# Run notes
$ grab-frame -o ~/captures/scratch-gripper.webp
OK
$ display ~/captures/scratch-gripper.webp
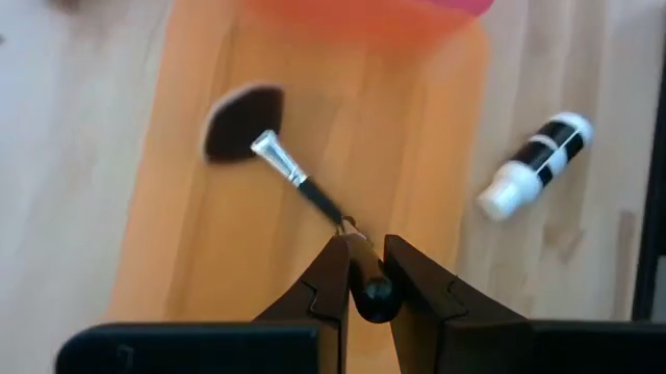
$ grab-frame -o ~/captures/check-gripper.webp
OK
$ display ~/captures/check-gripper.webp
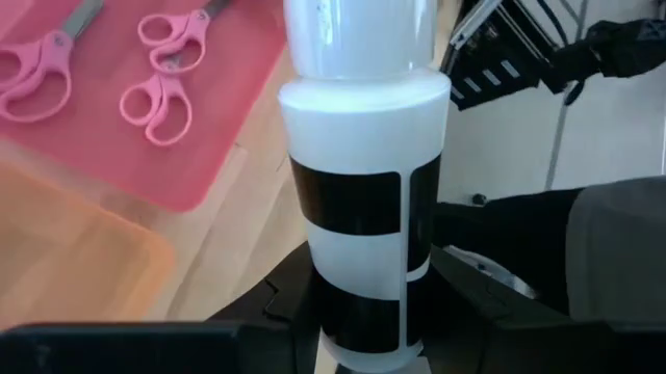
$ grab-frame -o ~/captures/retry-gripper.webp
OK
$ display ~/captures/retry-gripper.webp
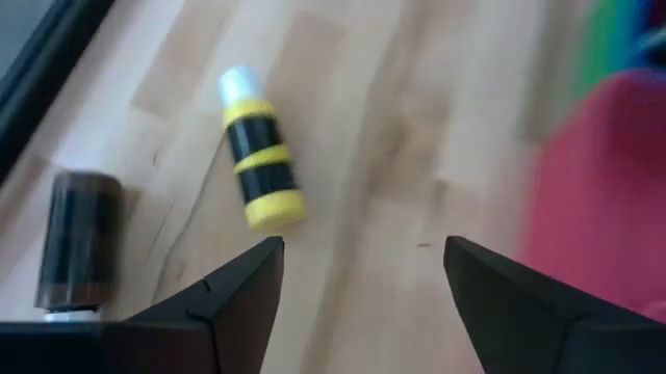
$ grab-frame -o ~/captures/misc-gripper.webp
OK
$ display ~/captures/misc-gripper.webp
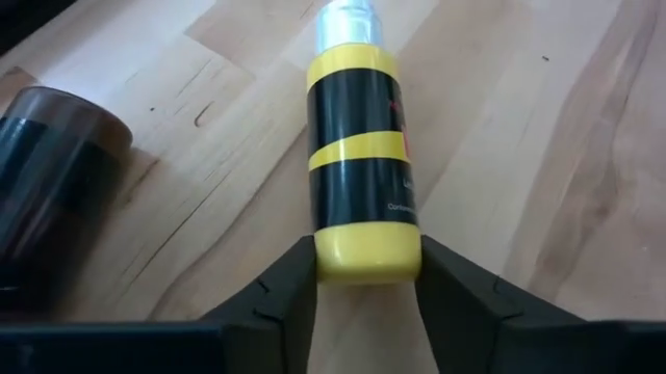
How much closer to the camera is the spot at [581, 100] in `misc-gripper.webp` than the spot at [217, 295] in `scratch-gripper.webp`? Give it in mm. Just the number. 100
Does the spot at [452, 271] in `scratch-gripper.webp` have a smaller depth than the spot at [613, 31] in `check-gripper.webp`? yes
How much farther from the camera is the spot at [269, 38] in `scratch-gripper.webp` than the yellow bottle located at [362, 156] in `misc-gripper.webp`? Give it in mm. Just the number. 157
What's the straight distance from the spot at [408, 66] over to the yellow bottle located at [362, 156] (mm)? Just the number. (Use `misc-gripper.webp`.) 73
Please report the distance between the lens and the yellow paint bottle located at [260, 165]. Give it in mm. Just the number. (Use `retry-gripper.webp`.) 195
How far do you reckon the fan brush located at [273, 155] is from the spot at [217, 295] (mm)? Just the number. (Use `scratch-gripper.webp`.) 110
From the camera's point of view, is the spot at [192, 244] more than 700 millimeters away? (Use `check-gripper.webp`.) no
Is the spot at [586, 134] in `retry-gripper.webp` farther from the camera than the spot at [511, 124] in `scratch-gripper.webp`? no
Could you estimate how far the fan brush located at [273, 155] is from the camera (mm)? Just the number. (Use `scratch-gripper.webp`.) 244
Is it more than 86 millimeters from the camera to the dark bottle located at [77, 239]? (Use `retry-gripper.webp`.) yes
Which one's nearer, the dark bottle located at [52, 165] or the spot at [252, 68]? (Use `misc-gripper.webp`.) dark bottle located at [52, 165]
